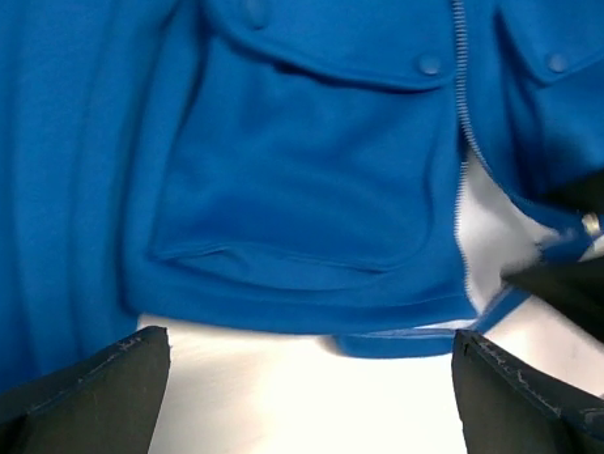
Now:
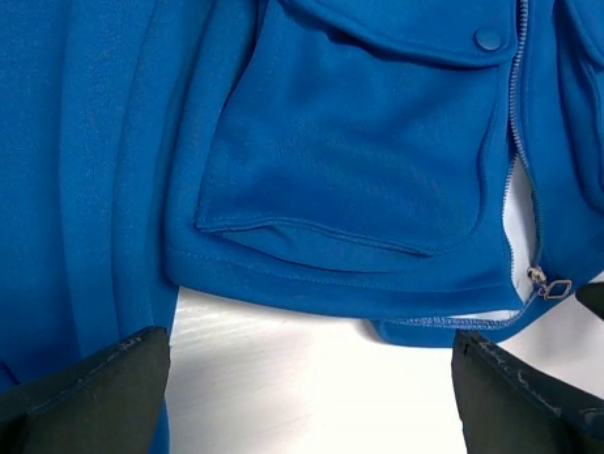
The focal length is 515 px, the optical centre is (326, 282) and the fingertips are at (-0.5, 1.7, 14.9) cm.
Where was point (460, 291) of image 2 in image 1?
[417, 303]
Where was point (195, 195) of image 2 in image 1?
[150, 225]
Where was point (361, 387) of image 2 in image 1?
[326, 400]
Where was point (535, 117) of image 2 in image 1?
[482, 133]
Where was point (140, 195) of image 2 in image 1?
[96, 228]
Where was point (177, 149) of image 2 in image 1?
[130, 183]
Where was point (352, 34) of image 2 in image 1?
[297, 65]
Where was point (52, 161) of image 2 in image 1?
[8, 198]
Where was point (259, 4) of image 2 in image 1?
[204, 43]
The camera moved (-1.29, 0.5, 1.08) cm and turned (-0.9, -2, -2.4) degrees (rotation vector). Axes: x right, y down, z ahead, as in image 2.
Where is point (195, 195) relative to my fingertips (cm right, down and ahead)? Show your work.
Same point in image 1: (150, 225)
Lens distortion: small
Without the rotation = (150, 225) rotated by (0.9, 2, 2.4) degrees = (172, 211)
Disparity in x = 172 - 195 = -23 px
Pixels from centre = 172 - 326 = -154 px
Depth = (focal length · move right - pixels from centre · move ahead) / disparity = (515 · (-1.29) - (-154) · 1.08) / (-23) = (-664.35 - (-166.32)) / (-23) = -498.03 / (-23) = 21.7 cm
Right of the camera = (x - centre x) · depth / focal length = (195 - 326) · 21.7 / 515 = -5.5 cm
Down from the camera = (y - centre y) · depth / focal length = (195 - 282) · 21.7 / 515 = -3.7 cm
From the fingertips = (right, down, depth) - fingertips = (-5.5, -3.7, 21.7) - (-0.5, 1.7, 14.9) = (-5.0, -5.4, 6.8) cm
Would closing now pinch that exact spot? no
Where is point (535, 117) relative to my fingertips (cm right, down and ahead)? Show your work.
Same point in image 1: (482, 133)
Lens distortion: small
Without the rotation = (482, 133) rotated by (0.9, 2, 2.4) degrees = (509, 130)
Disparity in x = 509 - 535 = -26 px
Pixels from centre = 509 - 326 = 183 px
Depth = (focal length · move right - pixels from centre · move ahead) / disparity = (515 · (-1.29) - 183 · 1.08) / (-26) = (-664.35 - 197.64) / (-26) = -861.99 / (-26) = 33.2 cm
Right of the camera = (x - centre x) · depth / focal length = (535 - 326) · 33.2 / 515 = 13.5 cm
Down from the camera = (y - centre y) · depth / focal length = (117 - 282) · 33.2 / 515 = -10.6 cm
From the fingertips = (right, down, depth) - fingertips = (13.5, -10.6, 33.2) - (-0.5, 1.7, 14.9) = (14.0, -12.3, 18.3) cm
Would closing now pinch that exact spot? no
